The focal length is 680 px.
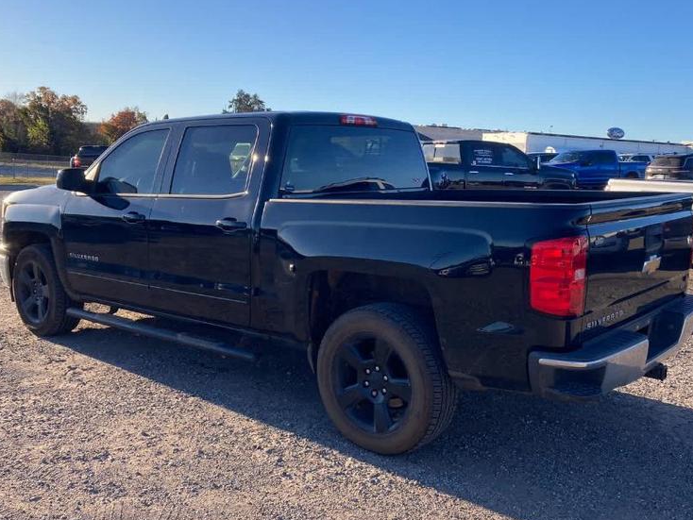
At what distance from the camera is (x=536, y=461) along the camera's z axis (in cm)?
378

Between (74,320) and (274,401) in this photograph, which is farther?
(74,320)

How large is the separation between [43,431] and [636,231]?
3.64 meters

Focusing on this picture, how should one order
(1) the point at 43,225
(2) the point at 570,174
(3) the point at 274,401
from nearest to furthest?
(3) the point at 274,401, (1) the point at 43,225, (2) the point at 570,174

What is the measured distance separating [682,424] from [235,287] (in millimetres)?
3023

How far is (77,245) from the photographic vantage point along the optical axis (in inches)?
223

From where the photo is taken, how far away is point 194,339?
478cm

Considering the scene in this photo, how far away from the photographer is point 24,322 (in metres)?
6.27

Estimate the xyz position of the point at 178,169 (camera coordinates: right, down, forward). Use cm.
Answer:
(-123, -66, 500)

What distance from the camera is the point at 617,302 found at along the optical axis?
352 cm

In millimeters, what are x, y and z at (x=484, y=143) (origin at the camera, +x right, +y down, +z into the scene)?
(3421, -2868, 16755)

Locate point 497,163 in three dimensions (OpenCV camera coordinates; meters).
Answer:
(3.73, -2.38, 16.78)

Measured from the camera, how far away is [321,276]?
411 cm

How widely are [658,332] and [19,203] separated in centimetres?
544

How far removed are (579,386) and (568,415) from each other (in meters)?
1.38

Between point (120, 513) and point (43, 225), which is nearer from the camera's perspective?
point (120, 513)

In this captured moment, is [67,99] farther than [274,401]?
Yes

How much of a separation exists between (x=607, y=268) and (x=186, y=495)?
2.39m

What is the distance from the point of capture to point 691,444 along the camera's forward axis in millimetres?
3980

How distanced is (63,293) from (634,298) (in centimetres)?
466

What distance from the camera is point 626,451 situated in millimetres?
3904

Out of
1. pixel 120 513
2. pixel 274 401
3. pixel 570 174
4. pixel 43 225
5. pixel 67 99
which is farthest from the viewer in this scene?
pixel 67 99

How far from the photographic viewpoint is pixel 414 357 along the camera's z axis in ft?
11.7
